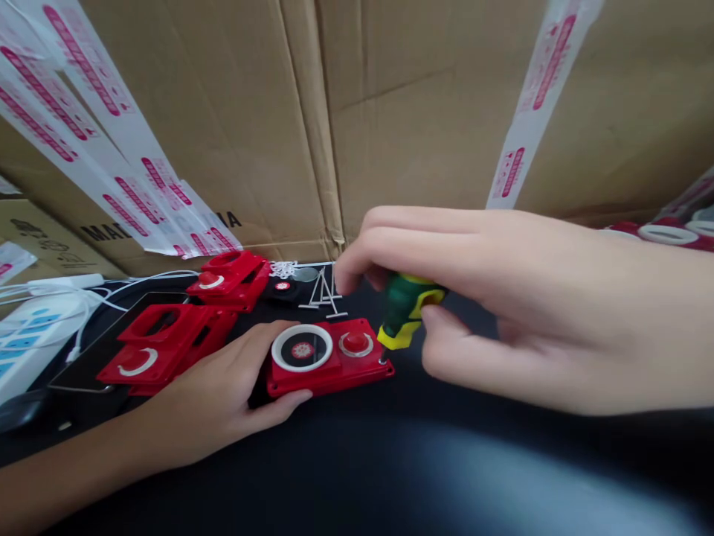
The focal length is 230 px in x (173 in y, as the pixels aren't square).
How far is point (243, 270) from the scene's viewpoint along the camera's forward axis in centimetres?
33.0

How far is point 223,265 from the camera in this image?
32.8 centimetres

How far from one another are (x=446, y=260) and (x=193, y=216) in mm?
370

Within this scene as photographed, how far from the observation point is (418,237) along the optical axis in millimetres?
86

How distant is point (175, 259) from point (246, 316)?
0.197 m

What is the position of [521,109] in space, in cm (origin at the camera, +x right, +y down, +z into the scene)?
(18.5, -23.7, 27.8)

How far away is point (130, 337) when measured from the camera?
22.7cm

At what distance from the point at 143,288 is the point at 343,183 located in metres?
0.404

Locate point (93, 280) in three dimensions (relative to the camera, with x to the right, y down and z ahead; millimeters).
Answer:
(-457, 28, 368)

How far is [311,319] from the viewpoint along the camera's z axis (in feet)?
1.065

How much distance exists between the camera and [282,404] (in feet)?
0.615

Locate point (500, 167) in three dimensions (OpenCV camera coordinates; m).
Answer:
(0.194, -0.180, 0.331)

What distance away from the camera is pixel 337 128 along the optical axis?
0.877 ft

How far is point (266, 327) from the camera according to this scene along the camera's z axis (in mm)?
208

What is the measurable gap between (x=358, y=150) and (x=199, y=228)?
270mm

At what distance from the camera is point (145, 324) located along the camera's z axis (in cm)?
24.5
